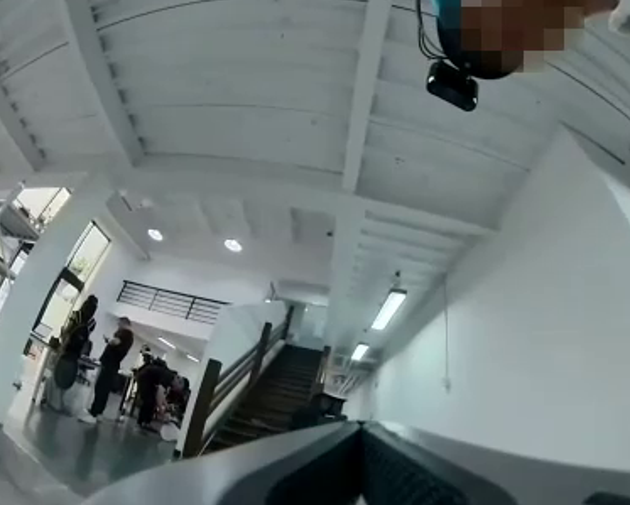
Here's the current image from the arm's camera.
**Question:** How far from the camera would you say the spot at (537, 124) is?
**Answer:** 3.9 ft.

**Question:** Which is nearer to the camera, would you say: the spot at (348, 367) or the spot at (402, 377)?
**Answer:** The spot at (402, 377).

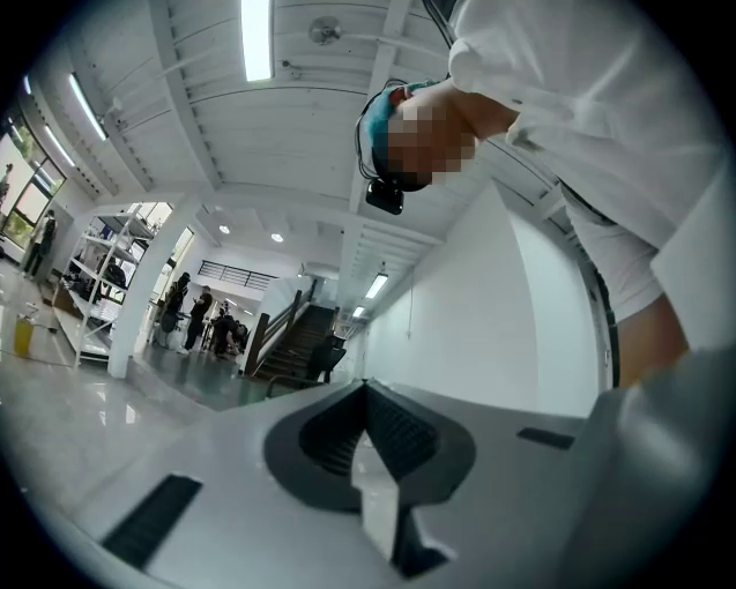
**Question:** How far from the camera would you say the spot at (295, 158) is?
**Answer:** 4.9 ft.

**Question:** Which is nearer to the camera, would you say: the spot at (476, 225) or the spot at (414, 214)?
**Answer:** The spot at (476, 225).

